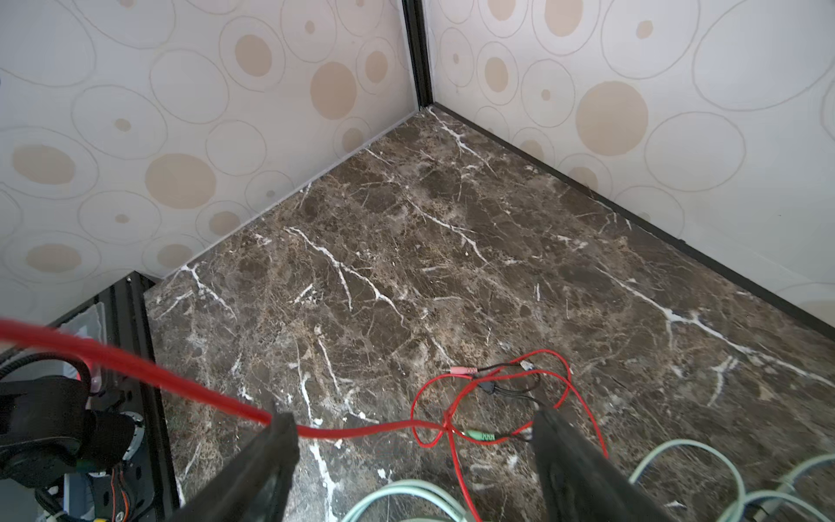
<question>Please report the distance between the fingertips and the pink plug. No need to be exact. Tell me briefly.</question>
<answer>The pink plug is located 0.30 meters from the end effector's fingertips.</answer>
